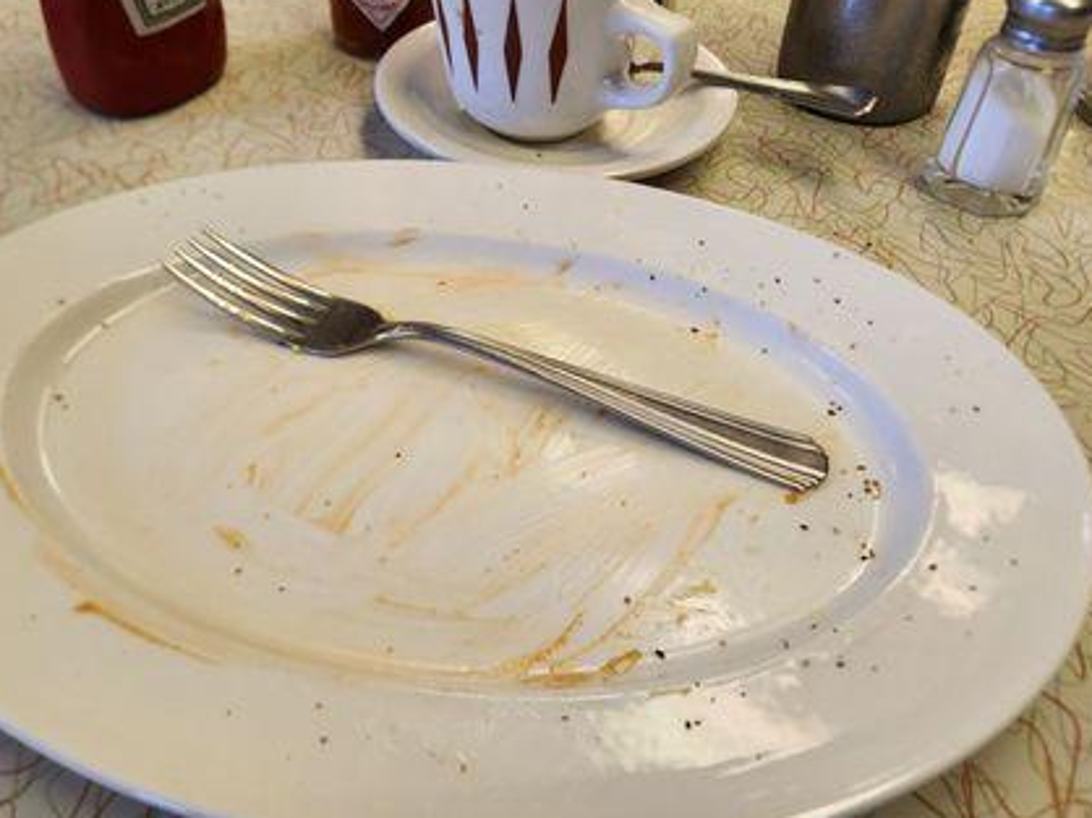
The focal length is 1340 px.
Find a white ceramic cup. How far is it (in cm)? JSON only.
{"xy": [549, 11], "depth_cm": 47.7}
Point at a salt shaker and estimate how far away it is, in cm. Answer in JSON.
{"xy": [1017, 100], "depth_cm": 49.1}
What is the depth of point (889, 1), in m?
0.521
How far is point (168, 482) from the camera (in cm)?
39.0
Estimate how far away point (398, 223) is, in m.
0.471
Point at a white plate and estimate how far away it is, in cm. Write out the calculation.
Position in the image: (581, 152)
Endpoints: (377, 100), (717, 139)
Size in the image = √((717 - 377)² + (139 - 100)²) = 342 px
Actual size ≈ 13.4 cm
Distance = focal length · actual size / size in the image = 1340 · 13.4 / 342 = 52.5 cm
